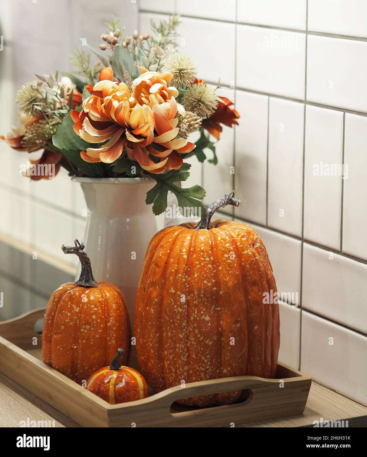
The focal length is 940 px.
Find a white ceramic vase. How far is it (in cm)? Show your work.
Location: (117, 231)
Edges: (113, 178), (132, 362)
Apparent span = sqrt((132 - 113)**2 + (362 - 178)**2) = 185 px
True span ~ 27.2 cm
Distance from the camera = focal length * true span / apparent span = 940 * 27.2 / 185 = 138.2 cm
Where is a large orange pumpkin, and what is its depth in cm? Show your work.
Location: (206, 306)
Edges: (198, 405), (215, 202)
Apparent span = sqrt((215 - 198)**2 + (405 - 202)**2) = 204 px
True span ~ 26.6 cm
Distance from the camera = focal length * true span / apparent span = 940 * 26.6 / 204 = 122.6 cm
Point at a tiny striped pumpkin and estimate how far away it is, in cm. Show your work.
Location: (117, 383)
Edges: (89, 379), (147, 387)
Apparent span = sqrt((147 - 89)**2 + (387 - 379)**2) = 59 px
True span ~ 7.7 cm
Distance from the camera = focal length * true span / apparent span = 940 * 7.7 / 59 = 122.7 cm
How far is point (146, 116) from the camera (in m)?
1.242
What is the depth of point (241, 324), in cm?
122.3
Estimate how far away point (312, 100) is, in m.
1.355
